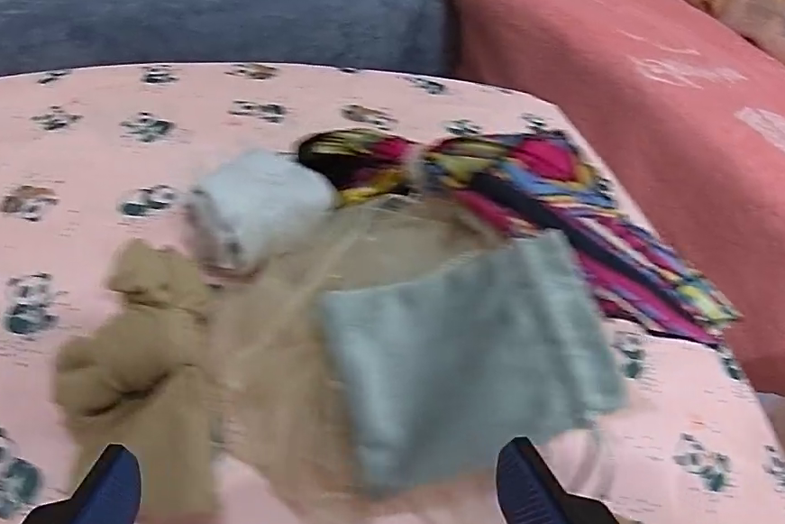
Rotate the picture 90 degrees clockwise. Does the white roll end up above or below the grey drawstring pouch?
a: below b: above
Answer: b
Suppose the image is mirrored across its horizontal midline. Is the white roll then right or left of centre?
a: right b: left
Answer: b
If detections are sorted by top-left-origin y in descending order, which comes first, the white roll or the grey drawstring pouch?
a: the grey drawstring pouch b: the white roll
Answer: a
